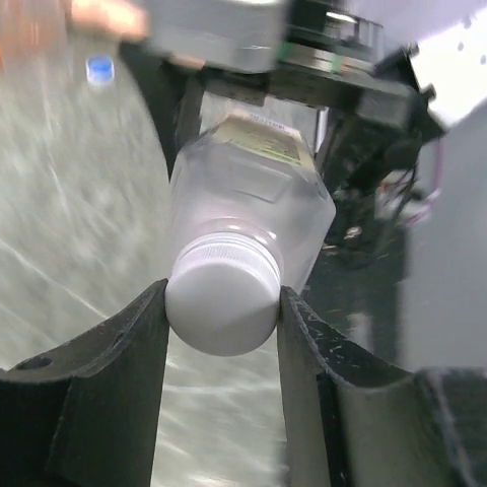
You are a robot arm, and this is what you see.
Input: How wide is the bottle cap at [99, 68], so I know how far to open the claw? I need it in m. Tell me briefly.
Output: For the bottle cap at [99, 68], the width is 0.029 m.
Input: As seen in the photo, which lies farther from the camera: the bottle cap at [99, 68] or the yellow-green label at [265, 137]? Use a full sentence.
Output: Of the bottle cap at [99, 68] and the yellow-green label at [265, 137], the camera is farther from the bottle cap.
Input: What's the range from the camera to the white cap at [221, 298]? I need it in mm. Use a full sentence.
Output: Measured from the camera, the white cap at [221, 298] is 130 mm away.
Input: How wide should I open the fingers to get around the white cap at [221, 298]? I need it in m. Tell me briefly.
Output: Width-wise, the white cap at [221, 298] comes in at 0.037 m.
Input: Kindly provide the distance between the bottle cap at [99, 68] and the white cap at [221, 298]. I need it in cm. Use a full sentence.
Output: The bottle cap at [99, 68] and the white cap at [221, 298] are 39.7 cm apart.
